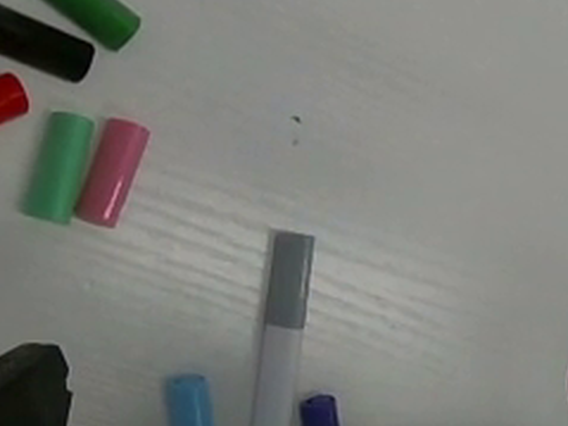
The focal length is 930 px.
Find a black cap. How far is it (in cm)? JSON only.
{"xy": [34, 36], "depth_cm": 24.7}
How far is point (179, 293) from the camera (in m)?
0.28
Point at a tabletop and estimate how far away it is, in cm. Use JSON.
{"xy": [538, 32], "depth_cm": 35.0}
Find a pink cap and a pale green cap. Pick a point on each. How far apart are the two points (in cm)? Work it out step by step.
Pink cap: at (112, 172), depth: about 26.3 cm
Pale green cap: at (58, 167), depth: about 25.5 cm
Difference in the image plane: about 1.3 cm
Depth difference = 26.3 - 25.5 = 0.8 cm
Total distance = sqrt(difference in the image plane^2 + depth difference^2) = sqrt(1.3^2 + 0.8^2) = 1.5 cm
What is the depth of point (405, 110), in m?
0.32
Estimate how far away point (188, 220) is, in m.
0.28
